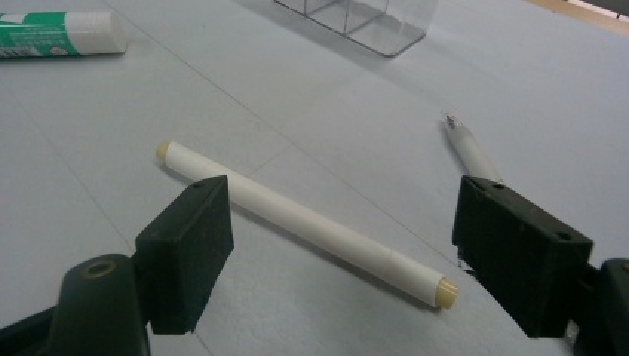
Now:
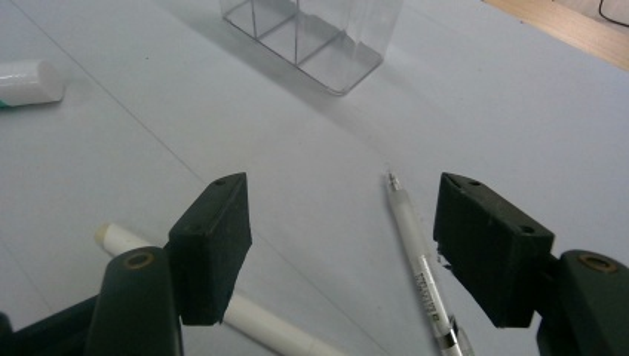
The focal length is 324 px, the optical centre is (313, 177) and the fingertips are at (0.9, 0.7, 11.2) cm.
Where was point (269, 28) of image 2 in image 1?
[316, 8]
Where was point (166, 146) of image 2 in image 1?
[224, 90]
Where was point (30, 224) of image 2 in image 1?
[90, 146]
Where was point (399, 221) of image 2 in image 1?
[462, 154]
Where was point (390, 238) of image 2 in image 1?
[455, 170]
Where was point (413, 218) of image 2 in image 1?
[478, 149]
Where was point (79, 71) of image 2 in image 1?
[140, 34]
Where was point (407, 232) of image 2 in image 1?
[472, 161]
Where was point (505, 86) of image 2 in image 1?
[547, 57]
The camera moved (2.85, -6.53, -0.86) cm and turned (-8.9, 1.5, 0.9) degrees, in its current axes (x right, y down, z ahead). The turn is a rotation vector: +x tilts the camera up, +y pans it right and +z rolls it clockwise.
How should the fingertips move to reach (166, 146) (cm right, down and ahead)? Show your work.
Match in image 1: (224, 90)
Lens distortion: small
Corrected for the turn = (224, 90) rotated by (8.9, -1.5, -0.9) degrees = (208, 34)
Shift in y = 34 - 146 = -112 px
Pixels from centre = 34 - 177 = -143 px
Depth = (focal length * move down - pixels from centre * move ahead) / shift = (324 * (-6.53) - (-143) * (-0.86)) / (-112) = (-2115.72 - 122.98) / (-112) = -2238.7 / (-112) = 20.0 cm
Right of the camera = (x - centre x) * depth / focal length = (166 - 313) * 20.0 / 324 = -9.1 cm
Down from the camera = (y - centre y) * depth / focal length = (146 - 177) * 20.0 / 324 = -1.9 cm
Offset = (right, down, depth) - fingertips = (-9.1, -1.9, 20.0) - (0.9, 0.7, 11.2) = (-10.0, -2.6, 8.8) cm
Is that point where the fingertips would close? no
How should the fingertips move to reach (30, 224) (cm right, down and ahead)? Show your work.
Match in image 1: (90, 146)
Lens distortion: small
Corrected for the turn = (90, 146) rotated by (8.9, -1.5, -0.9) degrees = (70, 97)
Shift in y = 97 - 224 = -127 px
Pixels from centre = 97 - 177 = -80 px
Depth = (focal length * move down - pixels from centre * move ahead) / shift = (324 * (-6.53) - (-80) * (-0.86)) / (-127) = (-2115.72 - 68.8) / (-127) = -2184.52 / (-127) = 17.2 cm
Right of the camera ≈ -15.2 cm
Down from the camera ≈ 2.6 cm
Offset = (right, down, depth) - fingertips = (-15.2, 2.6, 17.2) - (0.9, 0.7, 11.2) = (-16.1, 1.9, 6.0) cm
Is that point where the fingertips would close? no
